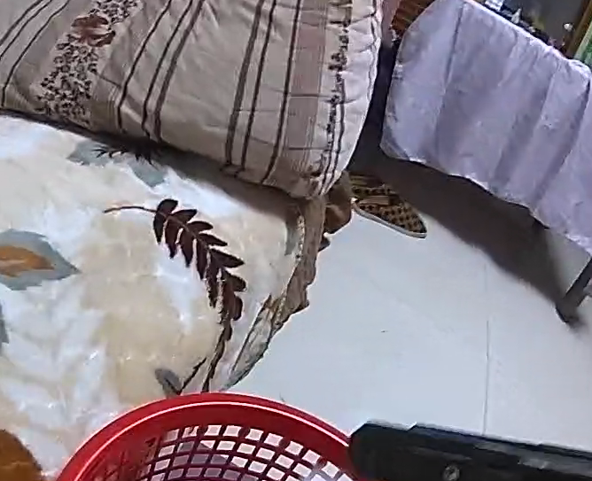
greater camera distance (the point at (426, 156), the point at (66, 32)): the point at (426, 156)
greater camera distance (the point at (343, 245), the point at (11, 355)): the point at (343, 245)
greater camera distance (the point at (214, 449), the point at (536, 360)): the point at (536, 360)
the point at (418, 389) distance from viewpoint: 111.4cm
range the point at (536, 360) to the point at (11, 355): 148.7cm
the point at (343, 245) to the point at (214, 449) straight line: 119.2cm
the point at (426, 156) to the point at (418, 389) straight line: 94.8cm
